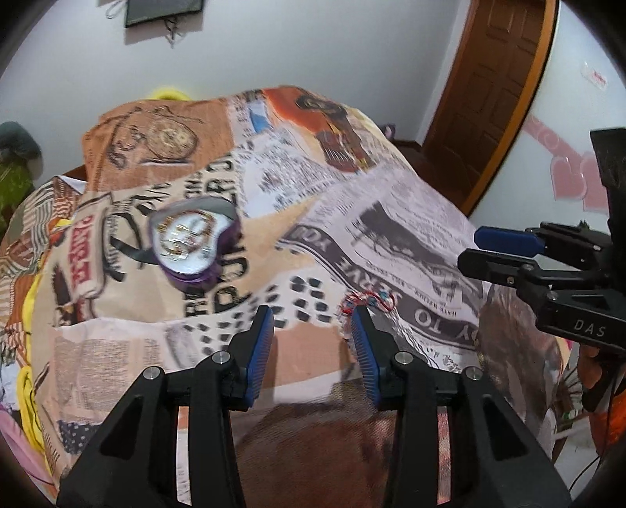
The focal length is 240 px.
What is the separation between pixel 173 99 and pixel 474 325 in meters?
1.45

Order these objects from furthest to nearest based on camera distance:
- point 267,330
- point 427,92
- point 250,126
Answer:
point 427,92
point 250,126
point 267,330

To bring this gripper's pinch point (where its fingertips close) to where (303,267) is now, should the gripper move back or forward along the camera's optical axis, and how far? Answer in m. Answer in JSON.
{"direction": "forward", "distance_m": 0.065}

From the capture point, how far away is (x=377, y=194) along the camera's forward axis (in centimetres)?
31.1

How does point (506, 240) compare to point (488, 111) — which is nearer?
point (506, 240)

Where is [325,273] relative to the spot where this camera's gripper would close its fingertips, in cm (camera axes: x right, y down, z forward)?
(1.0, -1.7, 6.5)

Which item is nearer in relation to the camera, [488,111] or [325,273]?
[325,273]

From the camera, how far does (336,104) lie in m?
0.63

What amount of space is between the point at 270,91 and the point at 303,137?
358 millimetres

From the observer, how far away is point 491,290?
226mm

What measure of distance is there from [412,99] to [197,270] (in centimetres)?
213.8

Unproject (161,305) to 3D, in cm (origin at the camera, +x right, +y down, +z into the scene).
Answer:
(-14.3, 5.1, 18.9)

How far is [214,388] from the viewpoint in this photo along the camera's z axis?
61 millimetres

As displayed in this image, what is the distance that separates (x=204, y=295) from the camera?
0.21 meters

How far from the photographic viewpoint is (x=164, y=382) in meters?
0.06

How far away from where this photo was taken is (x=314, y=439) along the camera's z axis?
107 mm

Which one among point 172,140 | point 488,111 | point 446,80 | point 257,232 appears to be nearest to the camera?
point 257,232

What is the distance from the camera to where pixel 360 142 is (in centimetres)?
52.5

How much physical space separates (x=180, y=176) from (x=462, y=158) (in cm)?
198.8

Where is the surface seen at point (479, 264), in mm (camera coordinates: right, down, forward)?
(99, 8, 119)

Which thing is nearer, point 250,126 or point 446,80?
point 250,126

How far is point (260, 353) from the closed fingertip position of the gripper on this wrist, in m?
0.05

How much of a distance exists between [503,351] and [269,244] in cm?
25.6

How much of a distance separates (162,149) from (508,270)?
22.30 inches

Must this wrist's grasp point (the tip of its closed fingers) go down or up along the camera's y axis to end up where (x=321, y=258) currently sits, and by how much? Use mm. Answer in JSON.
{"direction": "up", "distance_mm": 29}

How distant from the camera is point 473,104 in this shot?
130.4 cm

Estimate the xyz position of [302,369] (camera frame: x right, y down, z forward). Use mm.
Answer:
(-7, 76, 143)
